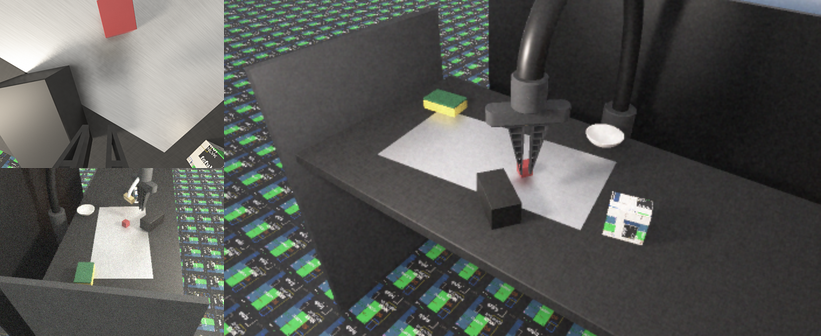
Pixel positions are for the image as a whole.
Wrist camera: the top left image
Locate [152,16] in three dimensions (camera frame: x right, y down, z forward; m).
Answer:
(0.042, -0.070, 0.121)

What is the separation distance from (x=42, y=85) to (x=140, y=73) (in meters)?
0.102

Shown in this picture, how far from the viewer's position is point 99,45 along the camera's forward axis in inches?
5.12

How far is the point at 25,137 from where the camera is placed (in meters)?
0.103

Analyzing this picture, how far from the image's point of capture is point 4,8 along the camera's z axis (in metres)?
0.117

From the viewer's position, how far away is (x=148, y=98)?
153 mm

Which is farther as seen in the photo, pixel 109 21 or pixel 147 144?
pixel 147 144

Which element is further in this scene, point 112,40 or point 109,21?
point 112,40

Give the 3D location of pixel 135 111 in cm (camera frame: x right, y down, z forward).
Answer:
(3.2, 3.7, 15.9)

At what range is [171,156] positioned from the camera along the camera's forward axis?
19.1 cm

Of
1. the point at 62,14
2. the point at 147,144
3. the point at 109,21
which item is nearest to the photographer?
the point at 109,21

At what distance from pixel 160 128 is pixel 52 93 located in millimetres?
152

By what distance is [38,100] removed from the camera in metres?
0.092

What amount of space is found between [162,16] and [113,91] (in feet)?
0.323

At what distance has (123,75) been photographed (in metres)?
0.142

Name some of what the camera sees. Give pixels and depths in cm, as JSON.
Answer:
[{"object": "box", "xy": [41, 116], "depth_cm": 9.7}, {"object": "cube", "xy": [116, 16], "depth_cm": 9.6}]

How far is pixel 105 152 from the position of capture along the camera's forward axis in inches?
7.29

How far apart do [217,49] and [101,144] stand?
0.639ft
